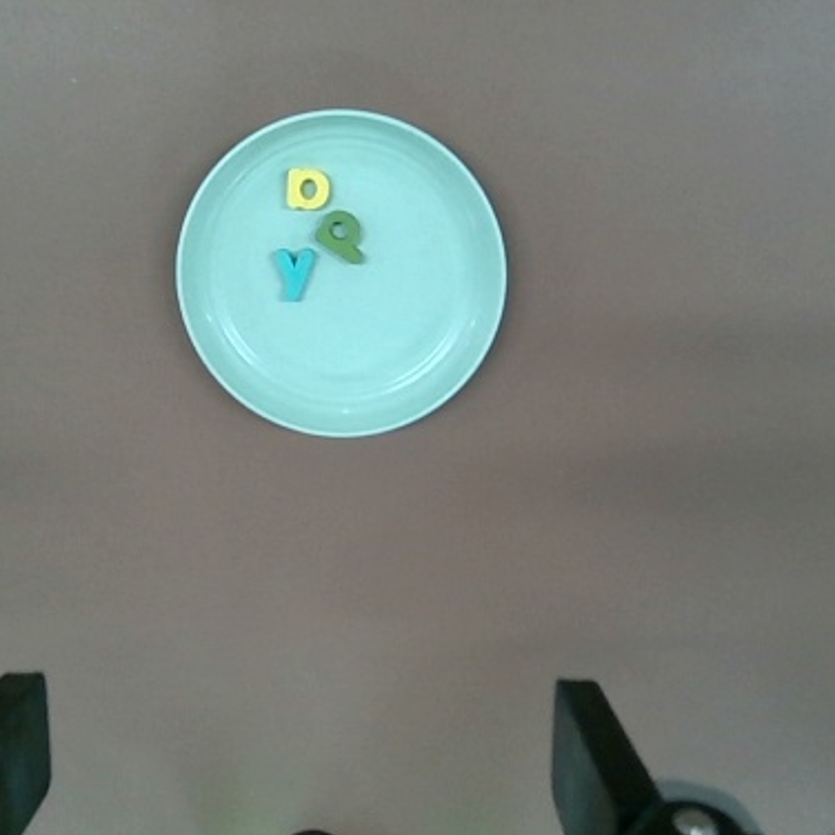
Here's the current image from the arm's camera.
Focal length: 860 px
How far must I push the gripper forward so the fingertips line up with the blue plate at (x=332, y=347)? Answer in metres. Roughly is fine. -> 0.40 metres
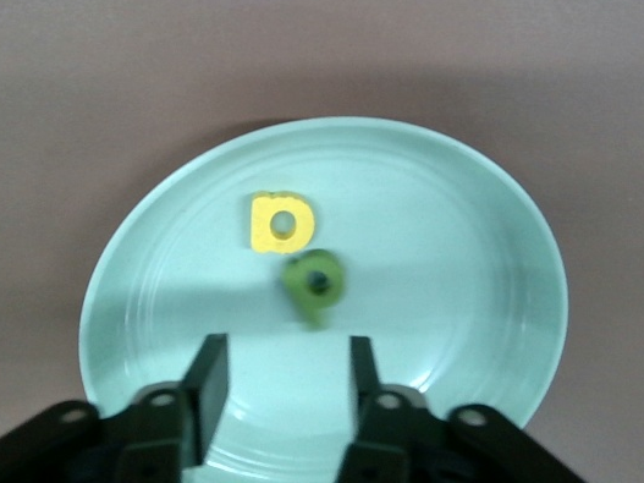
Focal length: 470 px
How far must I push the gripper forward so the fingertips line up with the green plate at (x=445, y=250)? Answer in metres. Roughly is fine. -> 0.05 metres
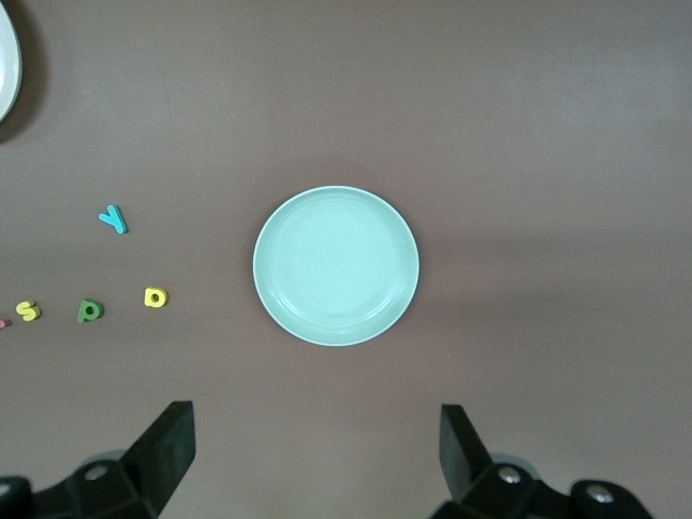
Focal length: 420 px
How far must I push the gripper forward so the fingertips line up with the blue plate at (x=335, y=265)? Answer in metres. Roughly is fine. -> 0.36 metres
